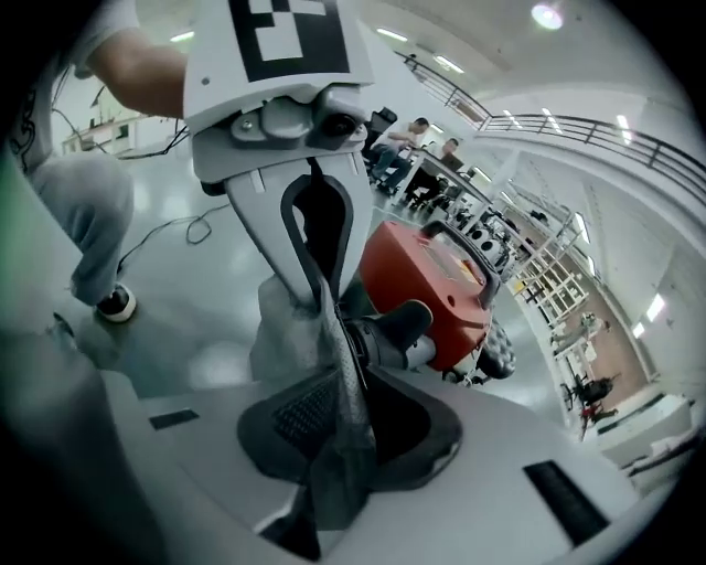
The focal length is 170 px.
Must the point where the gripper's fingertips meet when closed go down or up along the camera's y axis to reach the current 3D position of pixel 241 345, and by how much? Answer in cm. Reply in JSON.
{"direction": "down", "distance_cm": 12.9}

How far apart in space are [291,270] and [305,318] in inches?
1.63

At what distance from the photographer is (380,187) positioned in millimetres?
2124

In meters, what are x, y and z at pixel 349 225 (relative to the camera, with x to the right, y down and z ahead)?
(-0.005, -0.043, 0.122)

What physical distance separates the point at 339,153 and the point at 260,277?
0.573 metres

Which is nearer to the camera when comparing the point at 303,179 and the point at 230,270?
the point at 303,179

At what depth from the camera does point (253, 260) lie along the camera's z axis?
0.587 m

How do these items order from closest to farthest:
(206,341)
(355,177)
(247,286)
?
(355,177) < (206,341) < (247,286)

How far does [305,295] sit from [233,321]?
1.535 ft

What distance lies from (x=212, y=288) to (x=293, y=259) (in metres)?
0.560

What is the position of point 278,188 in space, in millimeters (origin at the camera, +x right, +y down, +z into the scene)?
(-46, -56, 87)

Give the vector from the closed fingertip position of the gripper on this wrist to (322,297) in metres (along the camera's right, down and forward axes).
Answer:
(-0.017, -0.042, 0.014)

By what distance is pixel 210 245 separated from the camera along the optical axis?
540mm

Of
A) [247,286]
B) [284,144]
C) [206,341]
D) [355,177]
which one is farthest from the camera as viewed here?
[247,286]

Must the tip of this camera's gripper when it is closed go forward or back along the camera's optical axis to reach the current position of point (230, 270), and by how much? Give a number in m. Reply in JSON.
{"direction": "forward", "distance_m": 0.413}

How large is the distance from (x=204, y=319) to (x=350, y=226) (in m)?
0.541

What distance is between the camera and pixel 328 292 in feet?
0.401

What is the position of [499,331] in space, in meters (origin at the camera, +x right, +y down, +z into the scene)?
(0.578, 0.200, 0.530)

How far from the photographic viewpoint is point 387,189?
7.042 ft

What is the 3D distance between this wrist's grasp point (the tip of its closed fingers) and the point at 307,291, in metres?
0.054

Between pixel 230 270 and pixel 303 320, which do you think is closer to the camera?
pixel 303 320

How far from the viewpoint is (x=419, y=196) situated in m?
2.453

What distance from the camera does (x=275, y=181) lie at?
3.34 inches

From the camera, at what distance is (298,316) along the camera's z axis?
12.8cm

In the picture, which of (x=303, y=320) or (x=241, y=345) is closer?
(x=303, y=320)

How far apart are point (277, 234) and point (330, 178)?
53 millimetres

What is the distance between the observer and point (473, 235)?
6.734ft
